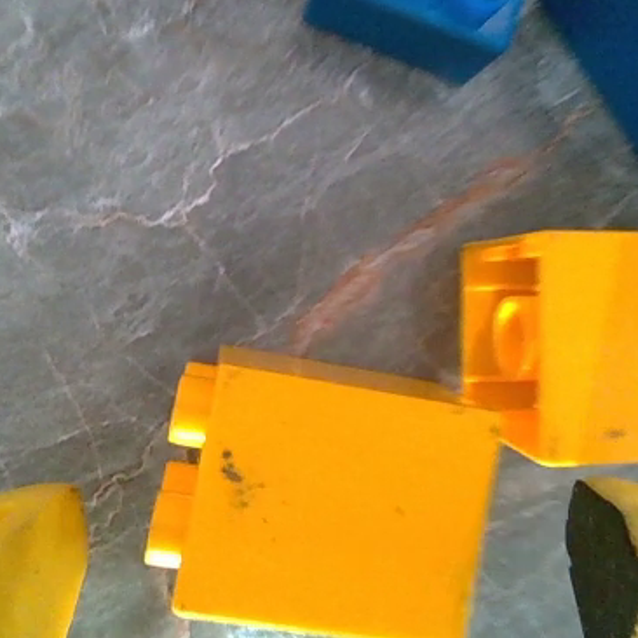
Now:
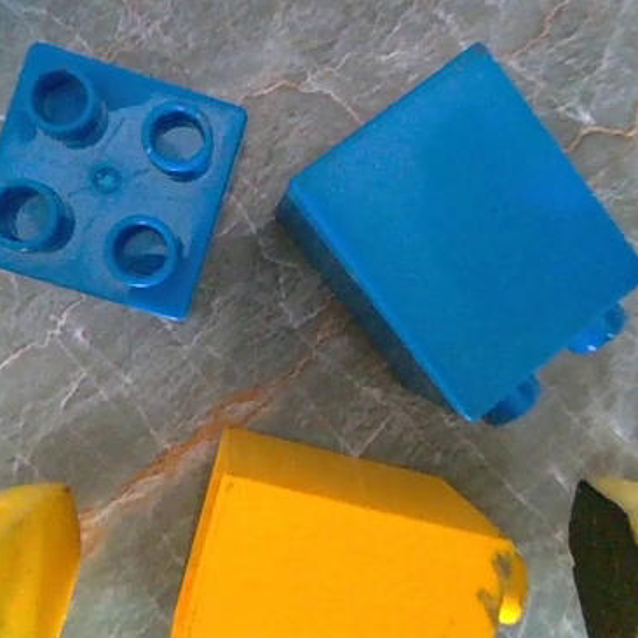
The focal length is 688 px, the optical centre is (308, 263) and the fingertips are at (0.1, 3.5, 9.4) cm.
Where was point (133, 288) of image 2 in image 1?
[476, 10]
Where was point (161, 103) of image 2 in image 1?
out of view
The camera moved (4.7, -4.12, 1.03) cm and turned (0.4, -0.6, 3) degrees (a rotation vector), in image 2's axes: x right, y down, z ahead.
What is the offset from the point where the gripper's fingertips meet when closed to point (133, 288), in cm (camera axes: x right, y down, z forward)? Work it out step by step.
Same point in image 1: (476, 10)
Lens distortion: small
With the camera's turn undone = (476, 10) rotated by (-0.4, 0.6, -3) degrees = (470, 6)
Disparity in x = 470 − 133 = 337 px
Pixels from centre = 470 − 308 = 162 px
Depth = (focal length × move right − pixels from centre × move ahead) / disparity = (688 × 4.7 − 162 × 1.03) / 337 = (3233.6 − 166.86) / 337 = 3066.74 / 337 = 9.1 cm
Right of the camera = (x − centre x) × depth / focal length = (133 − 308) × 9.1 / 688 = -2.3 cm
Down from the camera = (y − centre y) × depth / focal length = (288 − 263) × 9.1 / 688 = 0.3 cm
From the fingertips = (right, down, depth) − fingertips = (-2.3, 0.3, 9.1) − (0.1, 3.5, 9.4) = (-2.4, -3.2, -0.3) cm
Between the fingers? no
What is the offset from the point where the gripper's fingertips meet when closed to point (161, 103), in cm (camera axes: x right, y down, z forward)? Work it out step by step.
Same point in image 1: out of view, so can't triangulate
Depth by eye ≈ 9.5 cm
Right of the camera = (x − centre x) × depth / focal length = (161 − 308) × 9.5 / 688 = -2.0 cm
Down from the camera = (y − centre y) × depth / focal length = (103 − 263) × 9.5 / 688 = -2.2 cm
From the fingertips = (right, down, depth) − fingertips = (-2.0, -2.2, 9.5) − (0.1, 3.5, 9.4) = (-2.1, -5.7, 0.1) cm
Between the fingers? no
